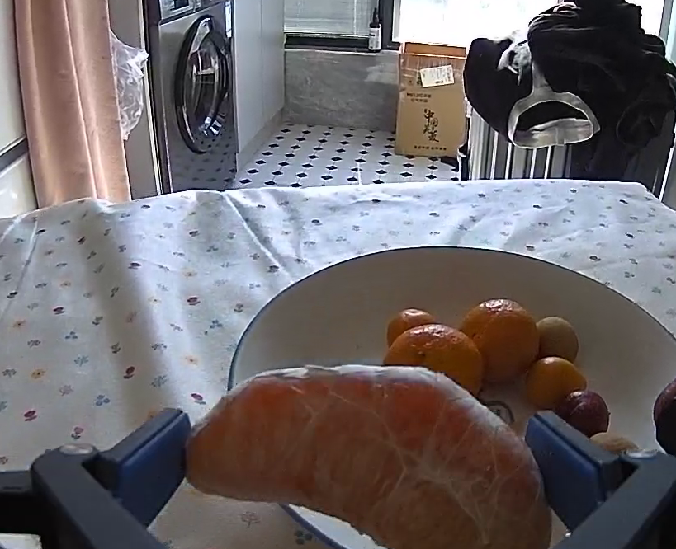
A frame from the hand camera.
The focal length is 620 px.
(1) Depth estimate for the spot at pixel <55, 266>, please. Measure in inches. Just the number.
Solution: 15.2
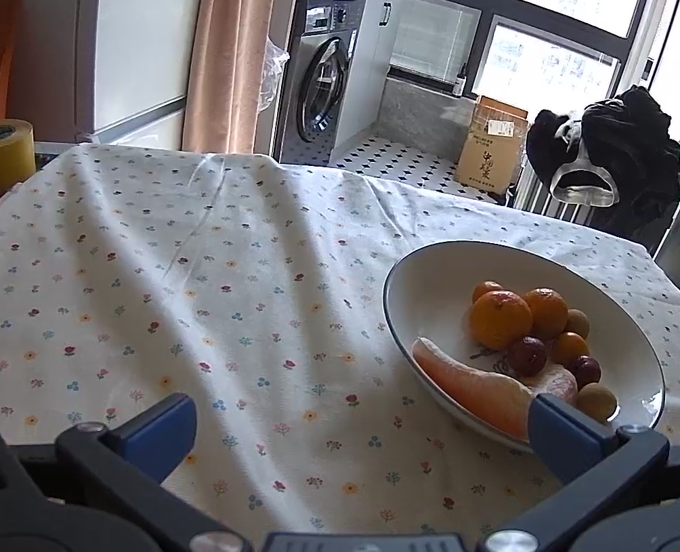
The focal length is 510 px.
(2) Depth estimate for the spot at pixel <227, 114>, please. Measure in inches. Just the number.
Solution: 48.3
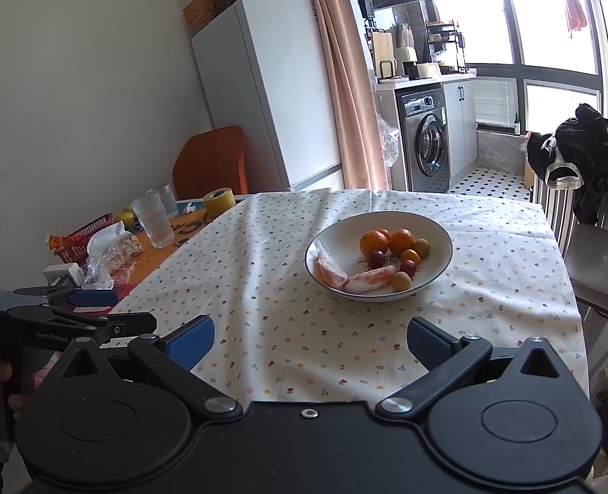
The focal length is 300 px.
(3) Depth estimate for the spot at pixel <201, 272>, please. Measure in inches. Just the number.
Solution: 20.7
